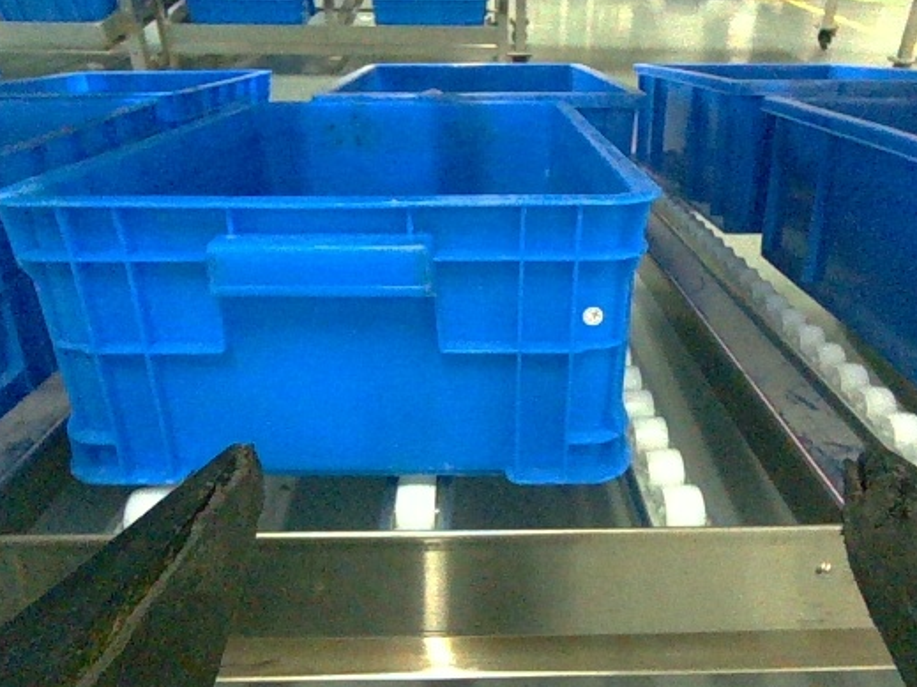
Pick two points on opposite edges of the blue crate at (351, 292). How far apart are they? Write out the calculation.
True size ≈ 29.3 cm
Edges: (39, 292), (629, 292)
Size in the image = 629 − 39 = 590 px
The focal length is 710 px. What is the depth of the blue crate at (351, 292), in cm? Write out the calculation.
Distance from the camera = focal length × true size ÷ size in the image = 710 × 29.3 ÷ 590 = 35.3 cm
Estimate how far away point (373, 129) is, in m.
0.729
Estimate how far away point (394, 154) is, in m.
0.738
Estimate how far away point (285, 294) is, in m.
0.328
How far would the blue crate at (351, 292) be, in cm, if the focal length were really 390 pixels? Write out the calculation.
Distance from the camera = focal length × true size ÷ size in the image = 390 × 29.3 ÷ 590 = 19.4 cm
